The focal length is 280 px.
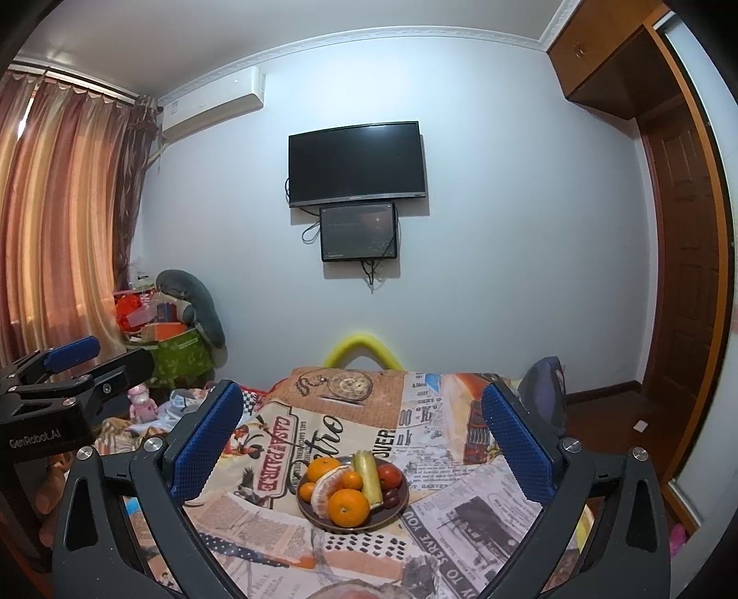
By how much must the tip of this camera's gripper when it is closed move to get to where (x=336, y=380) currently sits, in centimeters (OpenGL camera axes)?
(-7.2, -18.6, -69.3)

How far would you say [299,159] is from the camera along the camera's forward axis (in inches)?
55.38

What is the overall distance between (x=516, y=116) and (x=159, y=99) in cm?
265.9

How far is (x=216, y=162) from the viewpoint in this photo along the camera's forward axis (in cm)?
154.5

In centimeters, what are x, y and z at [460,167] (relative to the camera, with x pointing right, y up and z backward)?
(54.1, 74.9, -135.5)

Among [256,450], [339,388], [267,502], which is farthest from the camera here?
[339,388]

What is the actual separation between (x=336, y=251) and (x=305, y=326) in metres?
0.479

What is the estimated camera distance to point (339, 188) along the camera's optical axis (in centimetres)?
140.4

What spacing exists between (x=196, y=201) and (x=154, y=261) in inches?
22.95

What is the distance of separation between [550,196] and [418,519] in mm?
1681

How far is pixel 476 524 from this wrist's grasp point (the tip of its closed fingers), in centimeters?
41.1

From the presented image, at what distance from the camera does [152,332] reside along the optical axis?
1282 millimetres

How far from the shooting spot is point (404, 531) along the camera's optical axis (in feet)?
1.111

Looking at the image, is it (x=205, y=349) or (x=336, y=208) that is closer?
(x=336, y=208)

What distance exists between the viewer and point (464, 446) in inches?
21.06

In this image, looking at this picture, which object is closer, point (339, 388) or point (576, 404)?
point (339, 388)

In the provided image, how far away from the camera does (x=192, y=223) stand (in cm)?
162.9

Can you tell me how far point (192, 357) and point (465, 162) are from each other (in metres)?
1.954

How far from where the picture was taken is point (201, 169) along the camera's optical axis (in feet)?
5.139

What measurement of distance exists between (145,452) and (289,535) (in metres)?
0.411

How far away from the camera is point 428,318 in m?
1.519

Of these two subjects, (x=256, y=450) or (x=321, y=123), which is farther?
(x=321, y=123)

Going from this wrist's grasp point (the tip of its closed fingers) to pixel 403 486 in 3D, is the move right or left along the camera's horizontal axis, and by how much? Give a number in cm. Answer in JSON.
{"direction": "right", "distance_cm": 7.4}

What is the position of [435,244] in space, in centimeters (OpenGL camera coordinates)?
(39.4, 32.1, -144.9)

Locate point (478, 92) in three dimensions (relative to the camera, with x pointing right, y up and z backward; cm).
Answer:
(69.8, 126.5, -124.1)

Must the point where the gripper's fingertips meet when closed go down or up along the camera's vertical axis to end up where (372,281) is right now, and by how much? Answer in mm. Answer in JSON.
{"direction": "up", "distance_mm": 165}

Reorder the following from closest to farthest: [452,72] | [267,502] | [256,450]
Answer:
[267,502] → [256,450] → [452,72]
